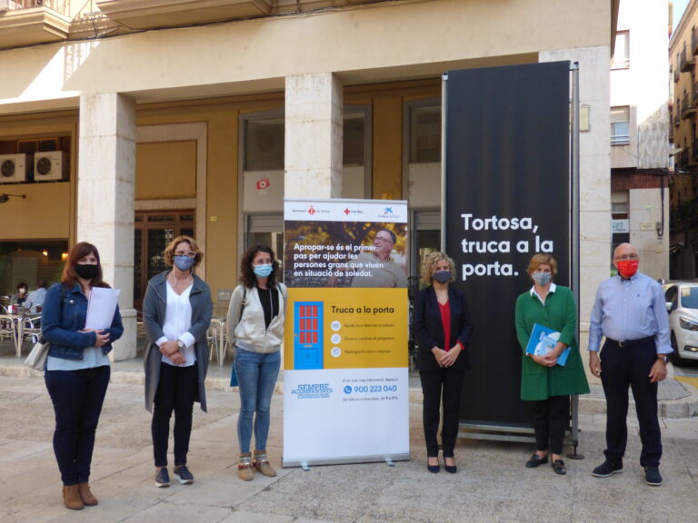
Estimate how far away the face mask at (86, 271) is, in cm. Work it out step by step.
Edge pixels: (74, 270), (98, 271)
Real span ≈ 15.7 cm
Span in the image = √((98 − 74)² + (271 − 270)²) = 24 px
Focal length ≈ 660 px
Distance = focal length × real span / span in the image = 660 × 15.7 / 24 = 431.8 cm
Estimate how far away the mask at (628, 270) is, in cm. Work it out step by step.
Edge pixels: (616, 268), (638, 268)
Real span ≈ 15.7 cm
Span in the image = 638 − 616 = 22 px
Distance = focal length × real span / span in the image = 660 × 15.7 / 22 = 471.0 cm
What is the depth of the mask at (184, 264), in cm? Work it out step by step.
Edge pixels: (173, 262), (194, 262)
Real span ≈ 15.3 cm
Span in the image = 194 − 173 = 21 px
Distance = focal length × real span / span in the image = 660 × 15.3 / 21 = 480.9 cm
